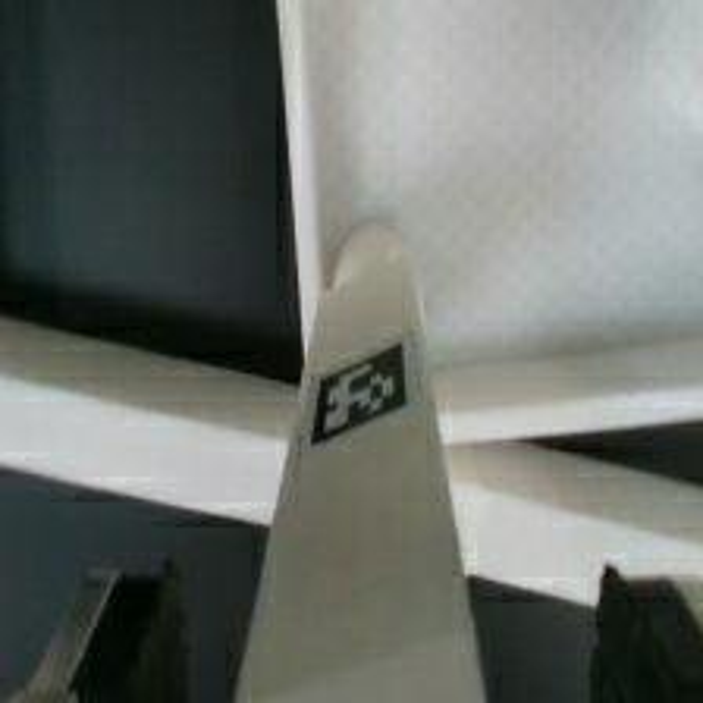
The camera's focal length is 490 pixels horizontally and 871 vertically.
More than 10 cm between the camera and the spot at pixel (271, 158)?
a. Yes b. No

a

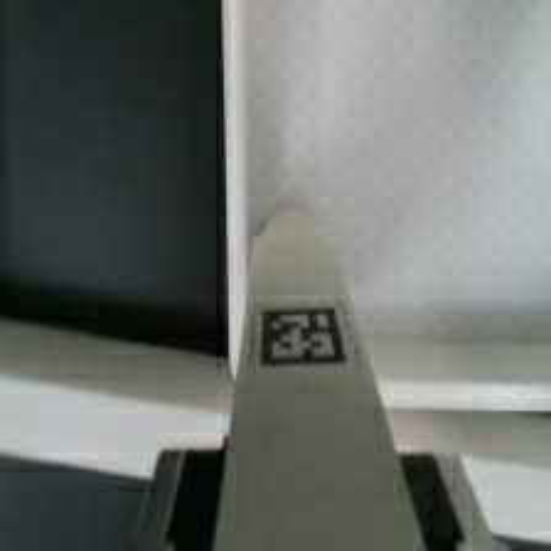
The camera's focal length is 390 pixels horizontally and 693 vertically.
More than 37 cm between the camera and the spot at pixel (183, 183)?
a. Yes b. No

b

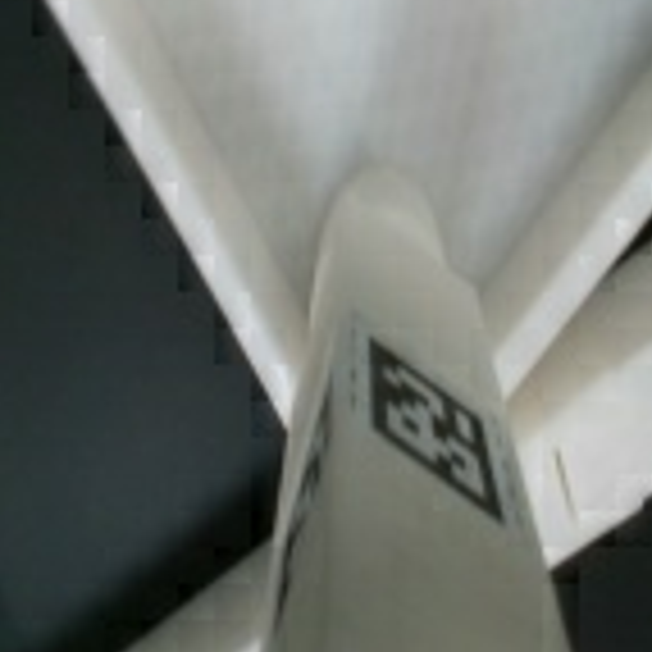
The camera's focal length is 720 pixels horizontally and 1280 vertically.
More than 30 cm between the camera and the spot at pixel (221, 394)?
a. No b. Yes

a

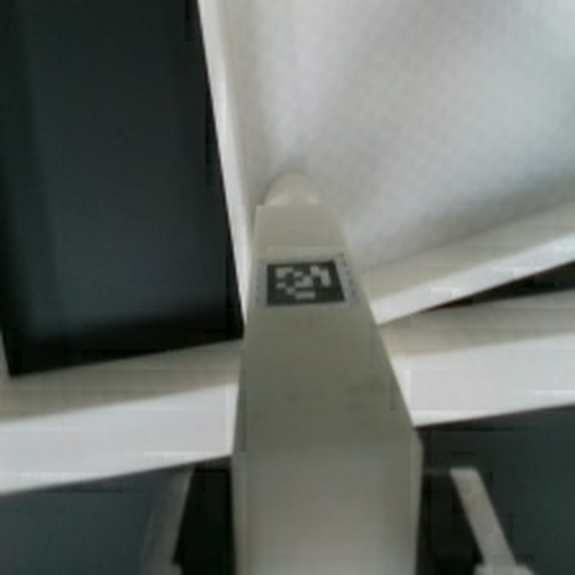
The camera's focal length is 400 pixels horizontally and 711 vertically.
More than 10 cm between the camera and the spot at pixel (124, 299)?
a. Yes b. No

a

